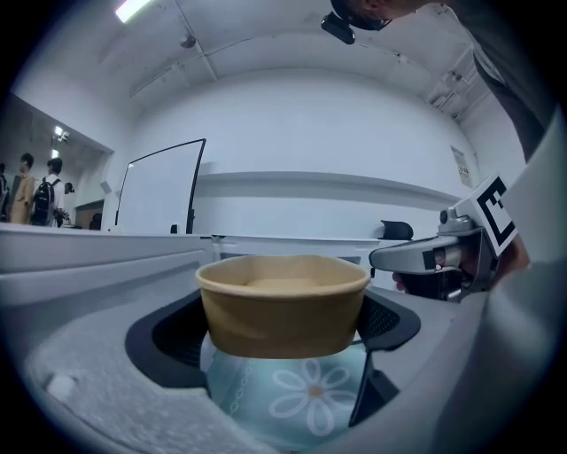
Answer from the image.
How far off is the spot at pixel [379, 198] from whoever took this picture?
Looks like 107.0cm.
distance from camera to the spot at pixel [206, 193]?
It's roughly 117.1cm from the lens.
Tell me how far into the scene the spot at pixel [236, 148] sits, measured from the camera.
The depth is 103.4cm.
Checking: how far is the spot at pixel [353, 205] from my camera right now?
The depth is 108.1cm.
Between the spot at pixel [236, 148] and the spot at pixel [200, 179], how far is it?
approx 45.0cm
